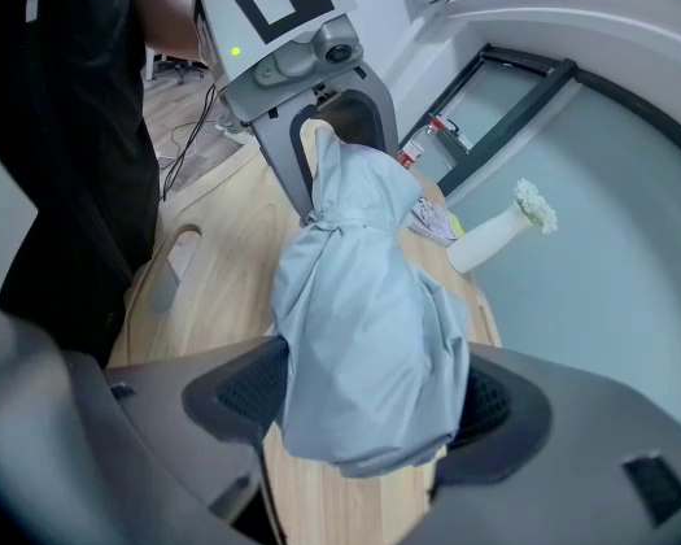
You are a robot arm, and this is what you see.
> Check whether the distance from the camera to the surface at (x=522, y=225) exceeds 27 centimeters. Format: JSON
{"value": true}
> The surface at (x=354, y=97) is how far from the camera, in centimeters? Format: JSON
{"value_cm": 11.7}
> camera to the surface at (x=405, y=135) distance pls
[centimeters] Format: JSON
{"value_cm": 153.4}
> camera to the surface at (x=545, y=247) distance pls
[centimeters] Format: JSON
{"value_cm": 55.5}
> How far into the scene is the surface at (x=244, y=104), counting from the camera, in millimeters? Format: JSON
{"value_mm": 93}
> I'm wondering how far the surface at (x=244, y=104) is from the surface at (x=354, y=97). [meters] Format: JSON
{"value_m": 0.083}
